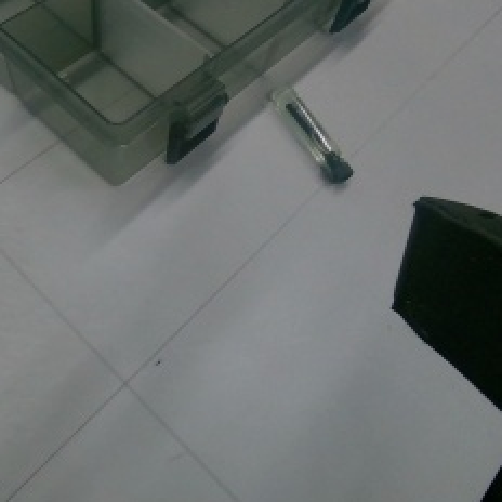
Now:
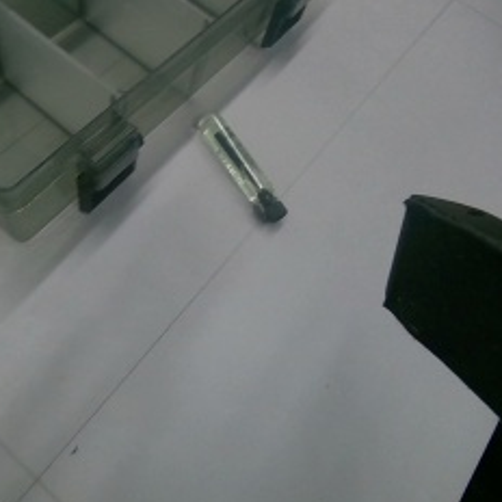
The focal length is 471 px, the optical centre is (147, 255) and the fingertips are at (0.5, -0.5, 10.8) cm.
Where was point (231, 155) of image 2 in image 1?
[301, 123]
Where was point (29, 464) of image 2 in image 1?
[119, 369]
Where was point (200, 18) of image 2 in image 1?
out of view
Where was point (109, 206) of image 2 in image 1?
[192, 160]
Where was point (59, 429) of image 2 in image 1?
[144, 344]
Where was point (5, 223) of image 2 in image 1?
[102, 168]
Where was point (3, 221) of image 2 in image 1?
[101, 165]
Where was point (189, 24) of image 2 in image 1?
[269, 2]
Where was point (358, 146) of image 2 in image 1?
[420, 121]
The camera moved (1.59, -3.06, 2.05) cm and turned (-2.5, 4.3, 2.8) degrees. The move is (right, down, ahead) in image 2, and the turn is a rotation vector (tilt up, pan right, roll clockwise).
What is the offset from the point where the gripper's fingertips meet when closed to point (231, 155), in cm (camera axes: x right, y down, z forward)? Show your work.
In image 1: (301, 123)
Lens distortion: small
Without the rotation = (301, 123) rotated by (2.5, -4.3, -2.8) degrees = (258, 97)
Disparity in y = 97 − 155 = -58 px
Pixels from centre = 97 − 255 = -158 px
Depth = (focal length × move down − pixels from centre × move ahead) / disparity = (471 × (-3.06) − (-158) × 2.05) / (-58) = (-1441.26 − (-323.9)) / (-58) = -1117.36 / (-58) = 19.3 cm
Right of the camera = (x − centre x) × depth / focal length = (231 − 147) × 19.3 / 471 = 3.4 cm
Down from the camera = (y − centre y) × depth / focal length = (155 − 255) × 19.3 / 471 = -4.1 cm
Offset = (right, down, depth) − fingertips = (3.4, -4.1, 19.3) − (0.5, -0.5, 10.8) = (2.9, -3.6, 8.5) cm
If I closed now, would that point be between the fingertips? no
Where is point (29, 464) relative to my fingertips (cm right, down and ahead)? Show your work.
In image 1: (119, 369)
Lens distortion: small
Without the rotation = (119, 369) rotated by (2.5, -4.3, -2.8) degrees = (89, 350)
Disparity in y = 350 − 464 = -114 px
Pixels from centre = 350 − 255 = 95 px
Depth = (focal length × move down − pixels from centre × move ahead) / disparity = (471 × (-3.06) − 95 × 2.05) / (-114) = (-1441.26 − 194.75) / (-114) = -1636.01 / (-114) = 14.4 cm
Right of the camera = (x − centre x) × depth / focal length = (29 − 147) × 14.4 / 471 = -3.6 cm
Down from the camera = (y − centre y) × depth / focal length = (464 − 255) × 14.4 / 471 = 6.4 cm
Offset = (right, down, depth) − fingertips = (-3.6, 6.4, 14.4) − (0.5, -0.5, 10.8) = (-4.1, 6.9, 3.6) cm
If I closed now, would that point be between the fingertips? no
